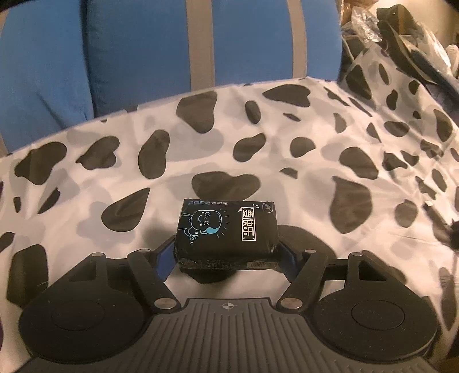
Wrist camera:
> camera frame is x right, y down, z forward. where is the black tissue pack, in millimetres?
(-5, 28, 135)
